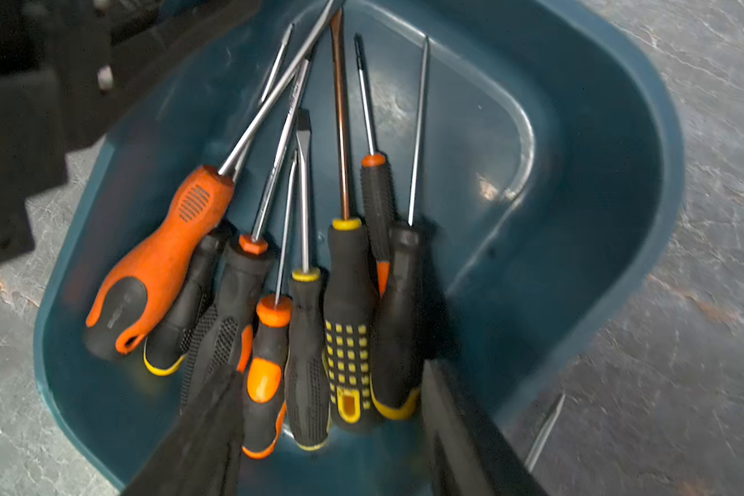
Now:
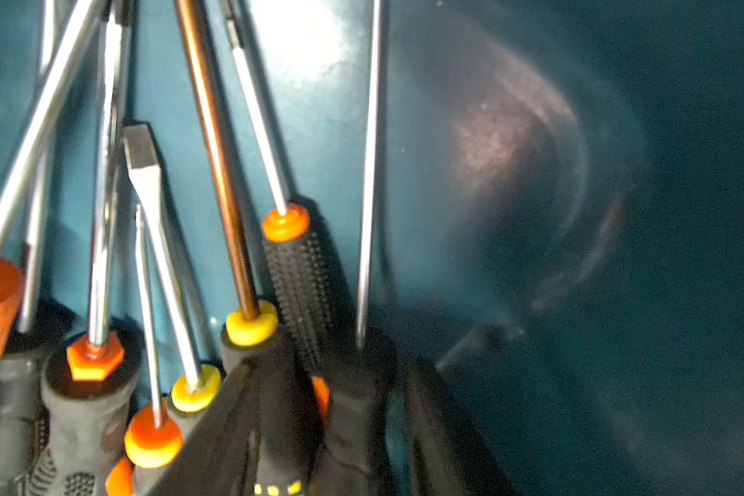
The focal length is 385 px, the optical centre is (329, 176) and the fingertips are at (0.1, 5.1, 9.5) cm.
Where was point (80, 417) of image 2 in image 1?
[242, 272]
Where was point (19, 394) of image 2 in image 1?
[204, 264]
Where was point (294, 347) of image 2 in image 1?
[369, 241]
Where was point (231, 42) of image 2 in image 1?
[357, 67]
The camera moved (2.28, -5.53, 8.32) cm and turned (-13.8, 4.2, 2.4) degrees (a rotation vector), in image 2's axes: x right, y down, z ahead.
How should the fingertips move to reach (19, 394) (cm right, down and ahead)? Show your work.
In image 1: (204, 264)
Lens distortion: small
With the camera's turn undone = (204, 264) rotated by (13.8, -4.2, -2.4) degrees = (178, 177)
Shift in y = 177 − 394 = -217 px
Pixels from centre = 177 − 176 = 1 px
Depth = (focal length × move down − pixels from centre × move ahead) ÷ shift = (385 × (-5.53) − 1 × 8.32) ÷ (-217) = (-2129.05 − 8.32) ÷ (-217) = -2137.37 ÷ (-217) = 9.8 cm
Right of the camera ≈ -8.0 cm
Down from the camera ≈ 5.2 cm
From the fingertips = (right, down, depth) − fingertips = (-8.0, 5.2, 9.8) − (0.1, 5.1, 9.5) = (-8.1, 0.1, 0.3) cm
Between the fingers? no
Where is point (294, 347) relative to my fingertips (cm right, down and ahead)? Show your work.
In image 1: (369, 241)
Lens distortion: small
With the camera's turn undone = (369, 241) rotated by (13.8, -4.2, -2.4) degrees = (341, 146)
Shift in y = 146 − 347 = -201 px
Pixels from centre = 146 − 176 = -30 px
Depth = (focal length × move down − pixels from centre × move ahead) ÷ shift = (385 × (-5.53) − (-30) × 8.32) ÷ (-201) = (-2129.05 − (-249.6)) ÷ (-201) = -1879.45 ÷ (-201) = 9.4 cm
Right of the camera ≈ -0.9 cm
Down from the camera ≈ 3.9 cm
From the fingertips = (right, down, depth) − fingertips = (-0.9, 3.9, 9.4) − (0.1, 5.1, 9.5) = (-1.0, -1.2, -0.1) cm
Between the fingers? maybe
